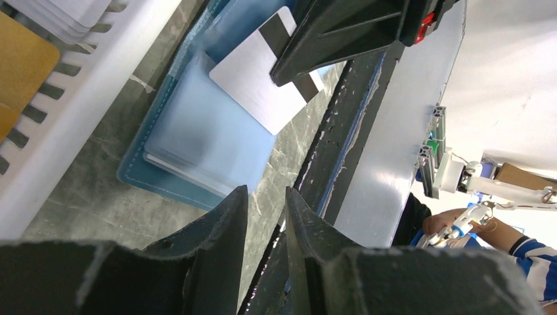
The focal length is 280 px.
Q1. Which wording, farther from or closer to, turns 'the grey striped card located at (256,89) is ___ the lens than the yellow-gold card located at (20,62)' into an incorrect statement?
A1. closer to

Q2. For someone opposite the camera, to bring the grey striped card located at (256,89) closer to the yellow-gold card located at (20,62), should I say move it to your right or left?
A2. right

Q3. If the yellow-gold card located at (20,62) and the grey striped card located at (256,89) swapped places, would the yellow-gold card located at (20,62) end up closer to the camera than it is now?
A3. no

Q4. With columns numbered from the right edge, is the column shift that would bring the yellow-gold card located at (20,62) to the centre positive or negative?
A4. negative

